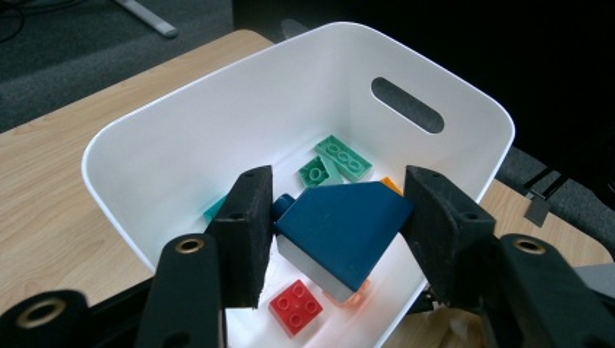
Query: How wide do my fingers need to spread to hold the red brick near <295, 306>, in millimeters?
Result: 33 millimeters
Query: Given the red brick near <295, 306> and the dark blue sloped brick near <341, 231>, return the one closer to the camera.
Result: the dark blue sloped brick
